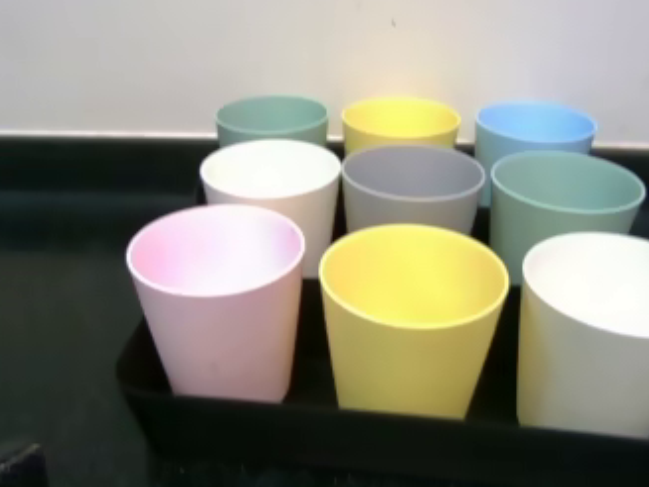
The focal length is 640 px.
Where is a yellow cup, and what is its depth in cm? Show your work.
Location: (416, 282)
Endpoints: (402, 413), (418, 225)
Size in the image = √((418 − 402)² + (413 − 225)²) = 189 px
Real size ≈ 9.2 cm
Distance = focal length × real size ÷ size in the image = 640 × 9.2 ÷ 189 = 31.2 cm
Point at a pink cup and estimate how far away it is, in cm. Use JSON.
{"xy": [212, 254], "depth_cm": 34.0}
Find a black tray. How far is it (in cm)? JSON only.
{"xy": [200, 428], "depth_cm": 28.6}
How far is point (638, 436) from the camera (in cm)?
27.8
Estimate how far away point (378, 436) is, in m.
0.283
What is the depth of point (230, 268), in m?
0.344
